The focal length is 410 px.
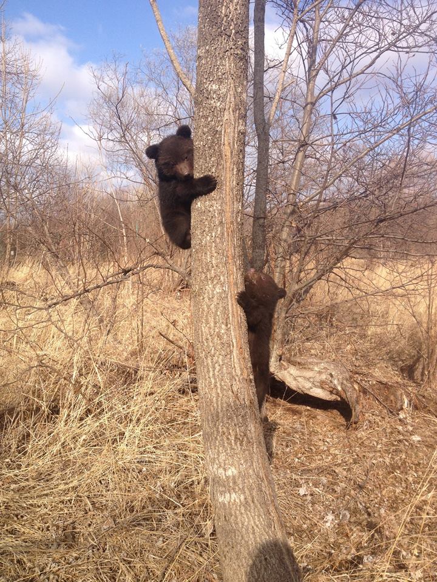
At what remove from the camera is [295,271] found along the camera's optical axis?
491cm

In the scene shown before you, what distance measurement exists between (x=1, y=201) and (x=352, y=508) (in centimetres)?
838

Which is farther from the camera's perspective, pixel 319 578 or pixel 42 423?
pixel 42 423

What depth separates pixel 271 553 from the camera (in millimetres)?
2303

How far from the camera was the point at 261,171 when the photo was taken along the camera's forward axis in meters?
4.19

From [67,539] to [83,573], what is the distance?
0.36m

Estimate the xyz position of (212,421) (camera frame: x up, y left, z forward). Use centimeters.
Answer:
(-83, 4, 260)

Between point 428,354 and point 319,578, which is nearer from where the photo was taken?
point 319,578

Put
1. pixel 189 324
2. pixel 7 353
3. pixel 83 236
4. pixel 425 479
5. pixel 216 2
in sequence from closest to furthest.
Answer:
pixel 216 2 < pixel 425 479 < pixel 7 353 < pixel 189 324 < pixel 83 236

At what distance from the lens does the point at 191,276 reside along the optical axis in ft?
9.38

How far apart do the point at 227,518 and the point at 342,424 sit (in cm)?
265

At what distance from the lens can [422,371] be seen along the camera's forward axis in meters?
5.61

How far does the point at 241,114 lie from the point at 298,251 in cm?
245

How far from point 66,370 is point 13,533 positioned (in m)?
1.69

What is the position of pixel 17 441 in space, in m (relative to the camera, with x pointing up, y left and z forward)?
(-1.39, 1.86, 3.75)

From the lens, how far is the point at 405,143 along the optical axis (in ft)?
14.4

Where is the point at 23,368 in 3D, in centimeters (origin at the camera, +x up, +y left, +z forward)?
(-84, 210, 439)

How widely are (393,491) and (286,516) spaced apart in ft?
3.49

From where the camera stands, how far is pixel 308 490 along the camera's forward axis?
355 cm

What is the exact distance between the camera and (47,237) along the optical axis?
624cm

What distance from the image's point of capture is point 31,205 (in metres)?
7.04

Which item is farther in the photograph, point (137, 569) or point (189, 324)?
point (189, 324)

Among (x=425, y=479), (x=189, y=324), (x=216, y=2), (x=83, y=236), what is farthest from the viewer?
(x=83, y=236)
